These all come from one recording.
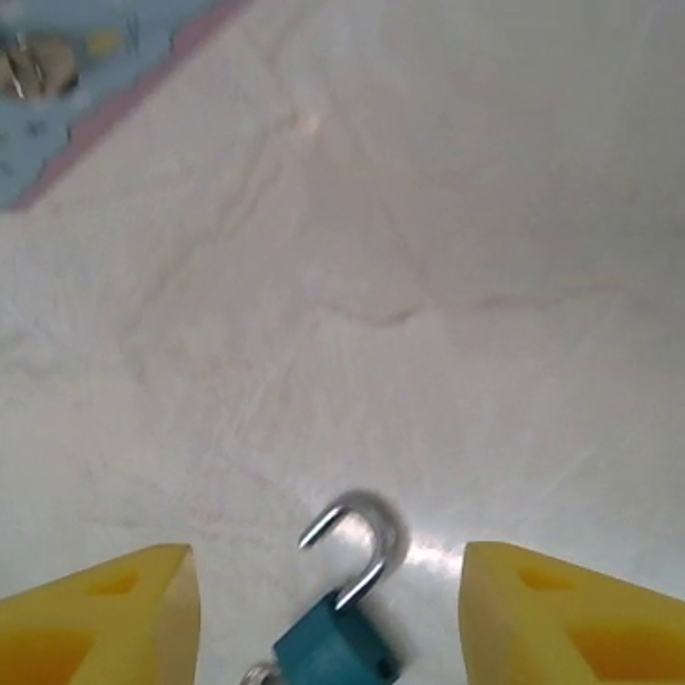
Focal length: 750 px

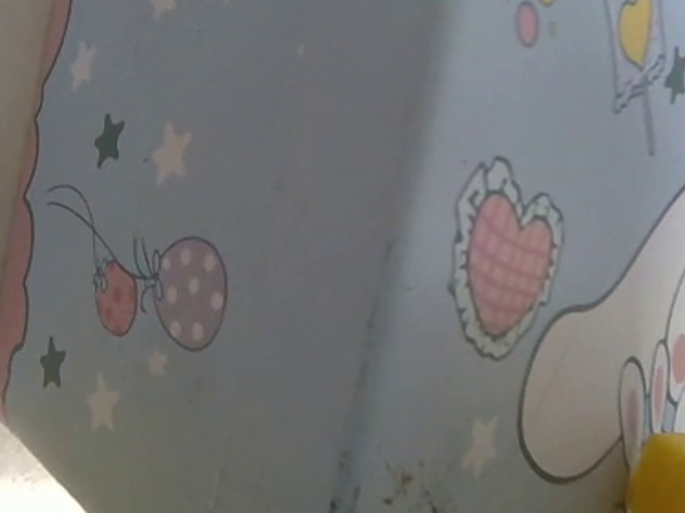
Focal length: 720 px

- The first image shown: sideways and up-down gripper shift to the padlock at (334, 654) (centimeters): right by 0.3 and down by 7.5
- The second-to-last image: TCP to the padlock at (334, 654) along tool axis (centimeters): 4.9
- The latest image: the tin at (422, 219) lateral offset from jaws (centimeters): right by 1.1
